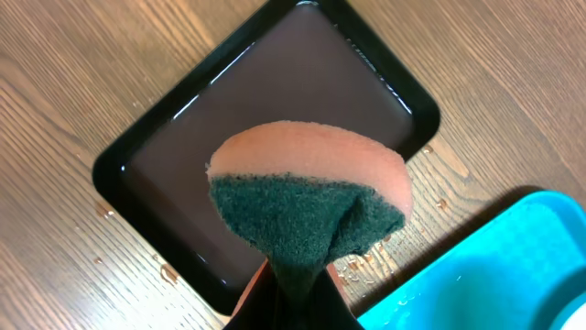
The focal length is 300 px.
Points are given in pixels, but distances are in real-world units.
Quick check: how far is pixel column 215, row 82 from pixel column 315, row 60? 10.0 cm
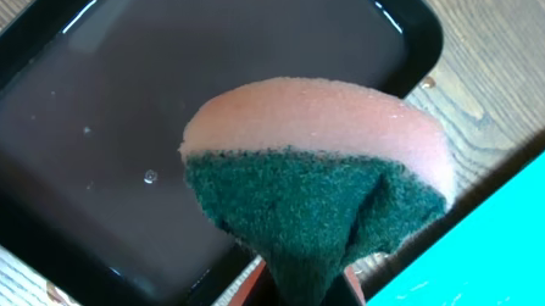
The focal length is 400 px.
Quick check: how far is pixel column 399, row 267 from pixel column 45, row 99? 27.2 cm
